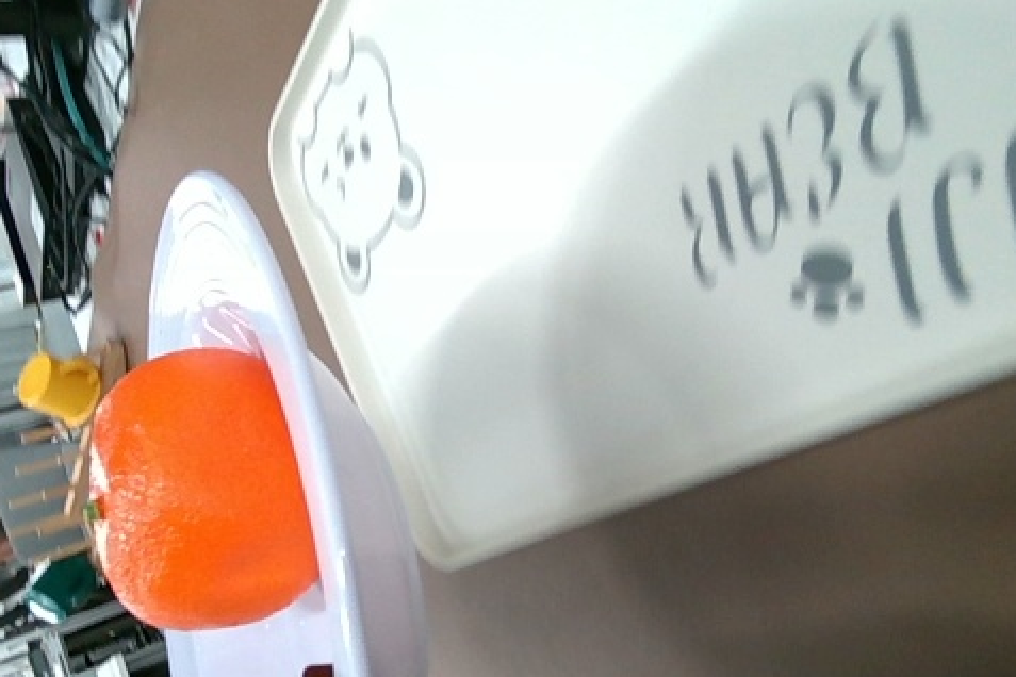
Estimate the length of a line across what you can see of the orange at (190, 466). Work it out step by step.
Physical span ≈ 6.8 cm
Edges: (170, 355), (221, 627)
Span in pixels = √((221 - 170)² + (627 - 355)²) = 277 px
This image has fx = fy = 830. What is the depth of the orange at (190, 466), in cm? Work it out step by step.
Distance = focal length · physical span / span in pixels = 830 · 6.8 / 277 = 20.4 cm
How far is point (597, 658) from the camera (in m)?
0.354
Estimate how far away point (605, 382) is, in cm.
30.3
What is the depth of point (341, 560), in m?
0.136
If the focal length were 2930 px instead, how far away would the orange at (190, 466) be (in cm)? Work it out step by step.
Distance = focal length · physical span / span in pixels = 2930 · 6.8 / 277 = 71.9 cm
